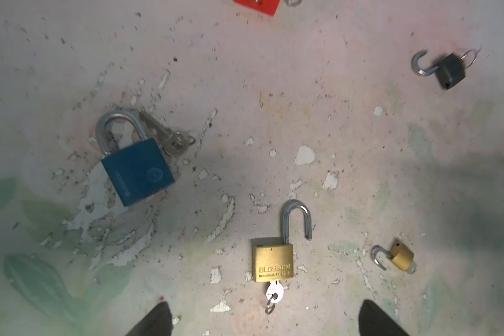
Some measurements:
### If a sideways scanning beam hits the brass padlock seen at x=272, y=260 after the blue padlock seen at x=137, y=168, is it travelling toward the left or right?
Right

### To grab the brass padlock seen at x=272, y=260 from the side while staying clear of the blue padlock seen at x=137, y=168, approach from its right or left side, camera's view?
Right

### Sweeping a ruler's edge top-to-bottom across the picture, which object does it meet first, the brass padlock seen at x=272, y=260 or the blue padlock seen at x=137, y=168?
The blue padlock

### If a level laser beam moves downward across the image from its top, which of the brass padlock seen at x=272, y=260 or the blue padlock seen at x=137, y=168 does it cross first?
The blue padlock

